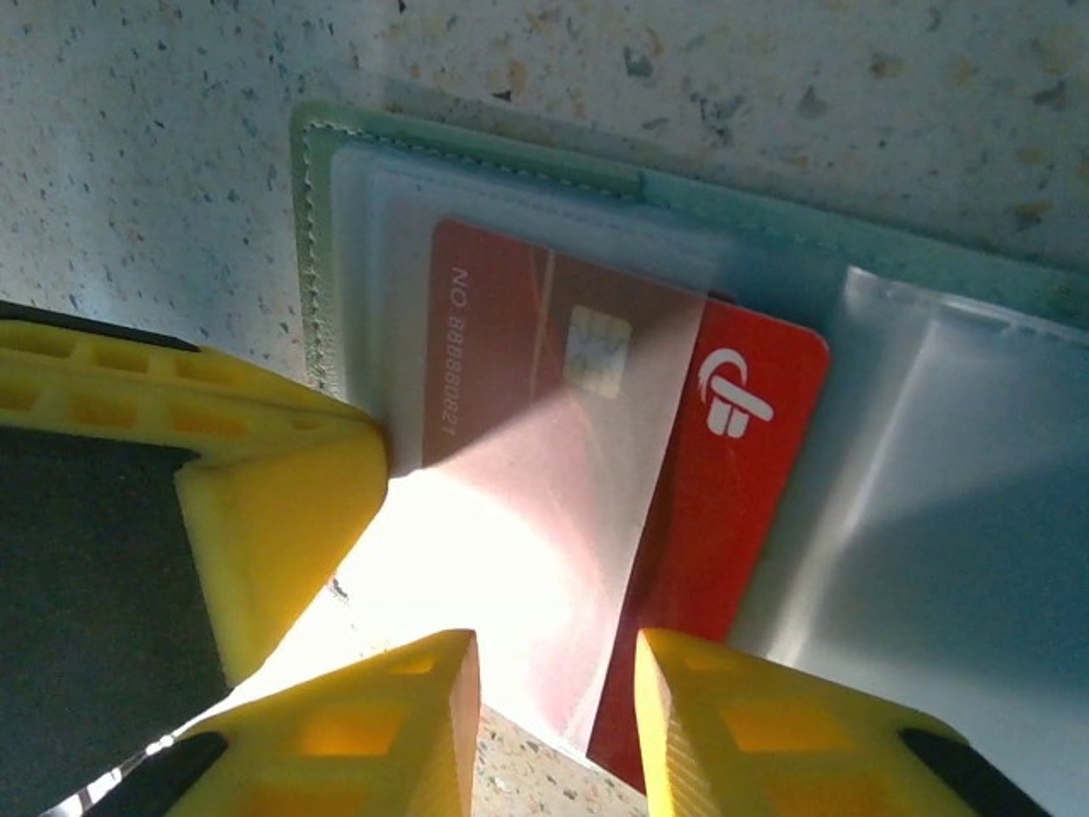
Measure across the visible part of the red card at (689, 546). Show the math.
Actual size: about 1.5 cm
Opposite edges: (643, 534), (755, 565)
Size in pixels = sqrt((755 - 643)^2 + (565 - 534)^2) = 116 px
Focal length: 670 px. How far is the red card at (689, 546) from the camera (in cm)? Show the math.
Distance from the camera = focal length * actual size / size in pixels = 670 * 1.5 / 116 = 8.7 cm
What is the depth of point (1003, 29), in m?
0.06
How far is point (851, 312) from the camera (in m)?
0.07
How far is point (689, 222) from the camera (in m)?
0.08
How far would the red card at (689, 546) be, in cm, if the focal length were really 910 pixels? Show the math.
Distance from the camera = focal length * actual size / size in pixels = 910 * 1.5 / 116 = 11.8 cm
